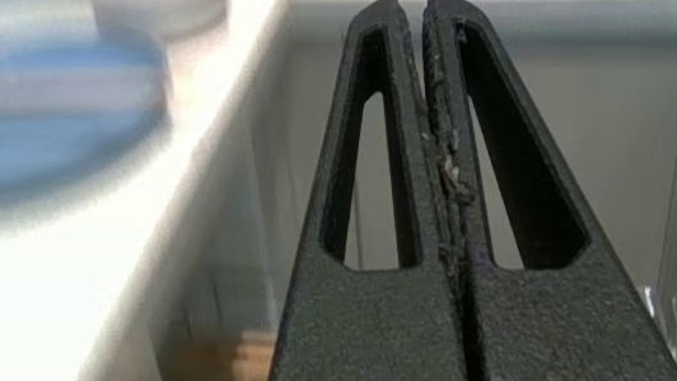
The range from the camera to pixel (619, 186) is 0.784 meters.
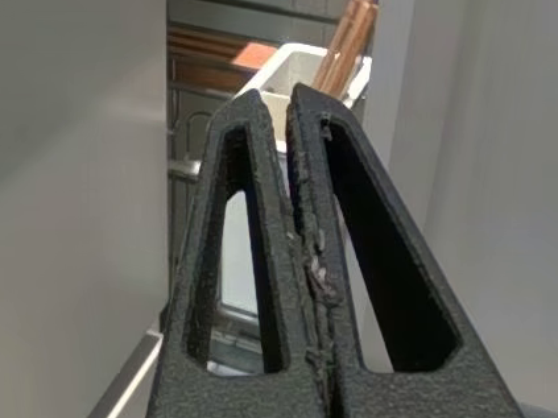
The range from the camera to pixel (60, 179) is 0.411 meters.
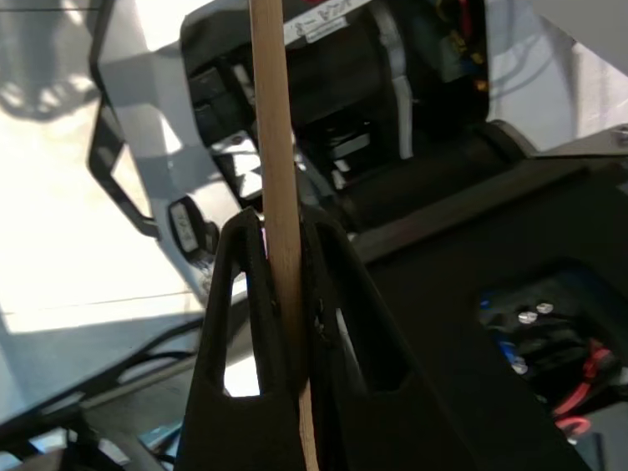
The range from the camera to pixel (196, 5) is 0.488 meters.
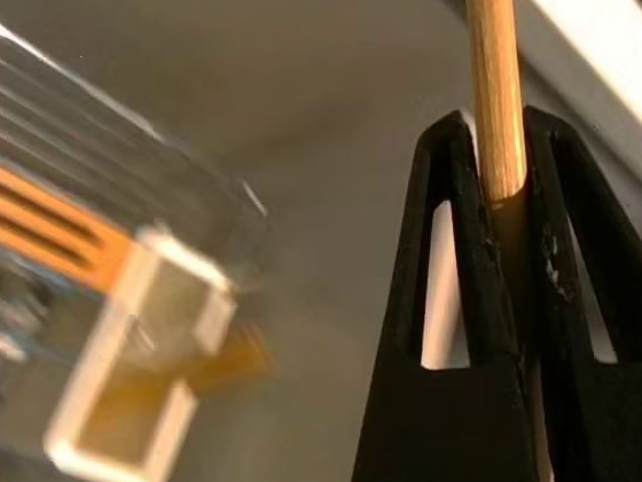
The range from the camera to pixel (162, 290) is 0.574 meters.
